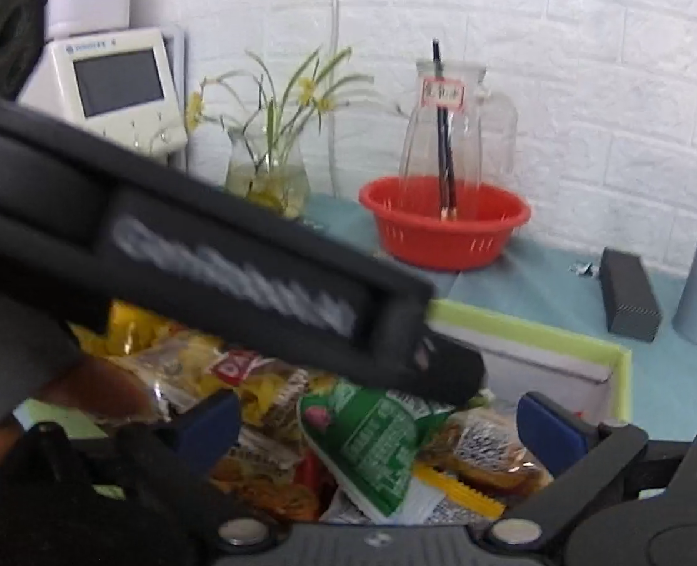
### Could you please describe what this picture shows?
A black robotic gripper with blue-padded jaws is positioned over a green-edged box of packaged snacks on a table, with a red basket, a glass pitcher and a vase of plants near a white brick-patterned wall behind it.

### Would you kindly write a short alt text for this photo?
Robotic gripper reaching over a box of assorted wrapped snacks on a table.

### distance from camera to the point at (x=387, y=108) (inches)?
23.3 inches

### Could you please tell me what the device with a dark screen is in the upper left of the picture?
A white wall-mounted intercom-style panel

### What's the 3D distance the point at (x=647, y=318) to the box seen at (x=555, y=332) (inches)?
8.4 inches

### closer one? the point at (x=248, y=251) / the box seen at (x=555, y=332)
the point at (x=248, y=251)

